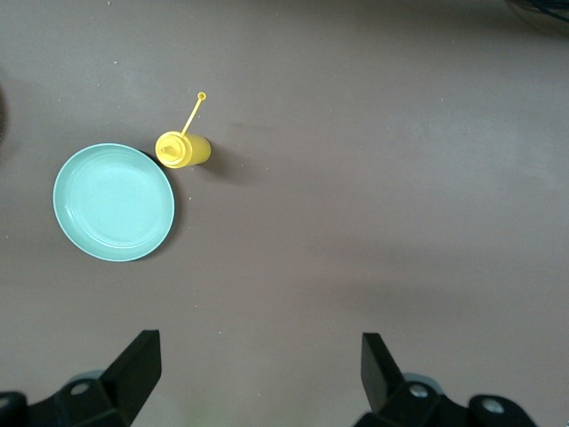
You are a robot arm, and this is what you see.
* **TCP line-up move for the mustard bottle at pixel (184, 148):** Left 0.117m, up 0.112m
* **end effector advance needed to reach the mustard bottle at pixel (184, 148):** 0.290m
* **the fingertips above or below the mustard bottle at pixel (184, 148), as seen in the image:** Below
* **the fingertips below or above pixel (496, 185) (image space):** Below
